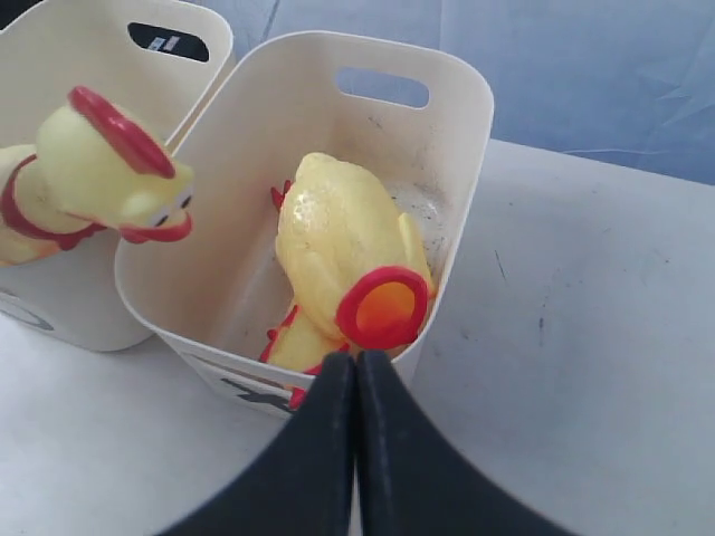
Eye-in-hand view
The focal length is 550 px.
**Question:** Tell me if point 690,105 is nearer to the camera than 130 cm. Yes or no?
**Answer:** Yes

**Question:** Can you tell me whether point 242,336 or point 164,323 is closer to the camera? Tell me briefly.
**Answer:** Pretty sure it's point 164,323.

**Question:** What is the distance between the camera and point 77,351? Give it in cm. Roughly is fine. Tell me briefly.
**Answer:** Depth: 42 cm.

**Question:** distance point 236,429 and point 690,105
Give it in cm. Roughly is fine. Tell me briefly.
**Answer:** It comes to 51 cm.

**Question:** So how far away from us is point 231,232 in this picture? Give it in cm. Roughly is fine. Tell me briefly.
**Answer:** About 41 cm from the camera.

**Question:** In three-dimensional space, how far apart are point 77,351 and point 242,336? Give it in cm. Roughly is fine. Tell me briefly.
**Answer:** The distance is about 13 cm.

